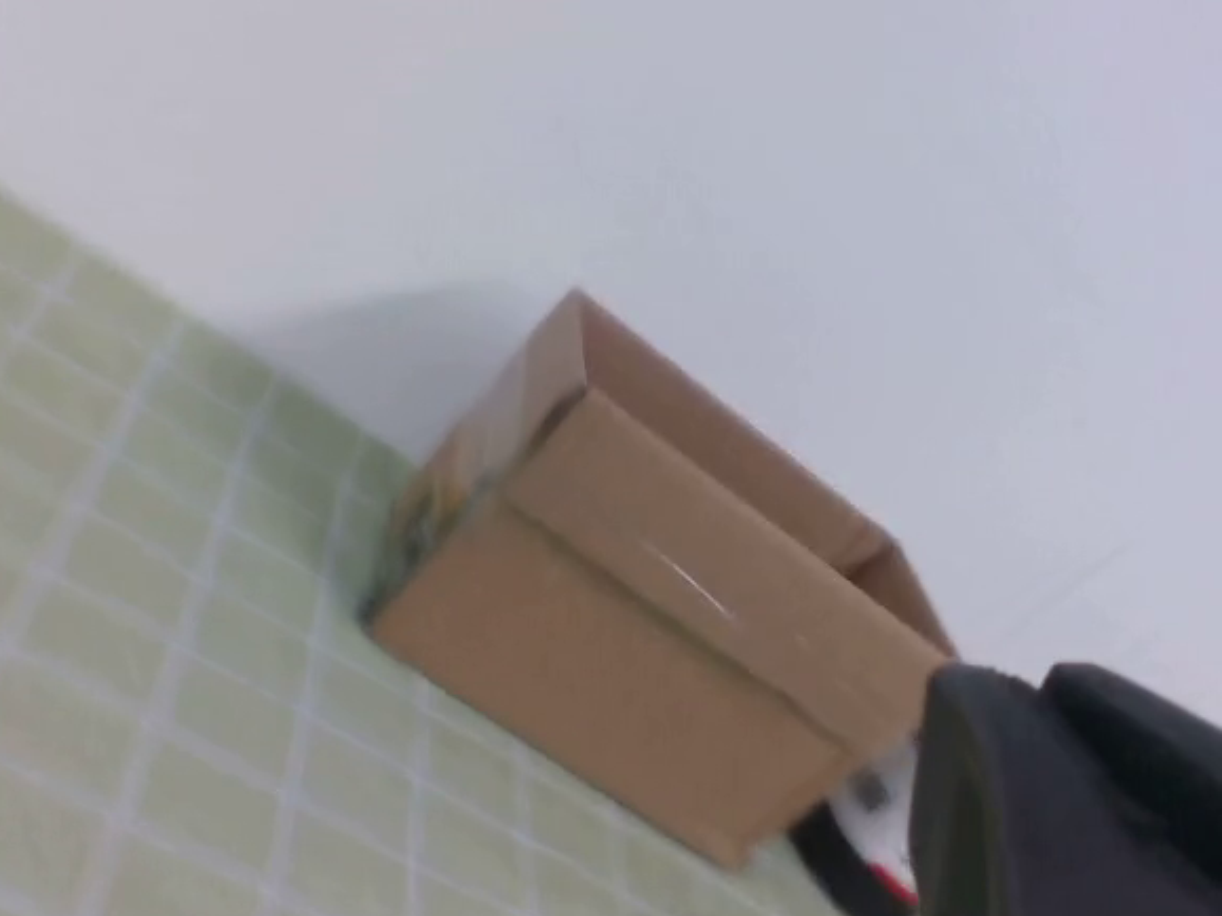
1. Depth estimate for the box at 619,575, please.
I'd estimate 47.0 cm.
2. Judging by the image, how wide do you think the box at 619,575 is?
About 21.4 cm across.
